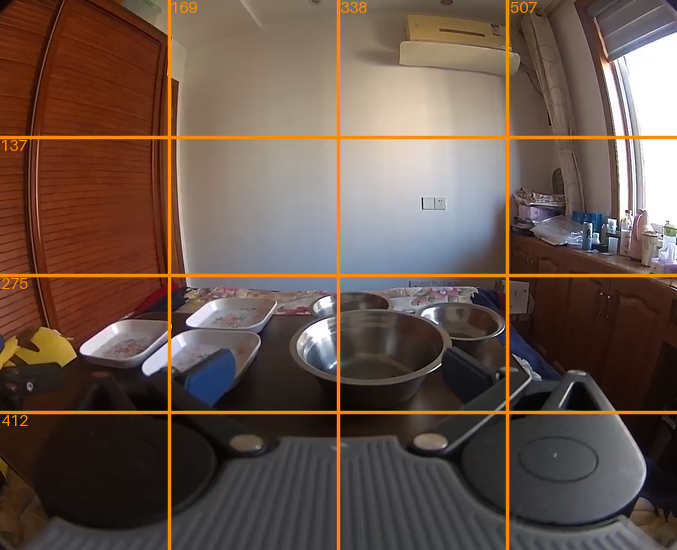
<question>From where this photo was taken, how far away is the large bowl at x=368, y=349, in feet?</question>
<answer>I'd estimate 1.3 ft.</answer>
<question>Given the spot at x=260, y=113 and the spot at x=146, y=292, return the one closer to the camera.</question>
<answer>The spot at x=146, y=292 is nearer.</answer>
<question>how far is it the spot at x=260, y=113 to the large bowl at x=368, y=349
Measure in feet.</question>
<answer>It's about 7.3 ft.</answer>
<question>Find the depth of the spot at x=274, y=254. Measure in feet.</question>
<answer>It's 7.6 ft away.</answer>
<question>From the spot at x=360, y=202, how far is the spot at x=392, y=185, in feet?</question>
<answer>About 0.9 ft, straight-line.</answer>
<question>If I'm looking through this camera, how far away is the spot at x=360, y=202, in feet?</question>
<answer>The spot at x=360, y=202 sits about 7.2 ft away.</answer>
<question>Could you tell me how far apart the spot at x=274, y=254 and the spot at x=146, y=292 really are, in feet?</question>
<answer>About 3.9 ft.</answer>
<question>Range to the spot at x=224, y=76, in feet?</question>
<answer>The depth is 6.6 ft.</answer>
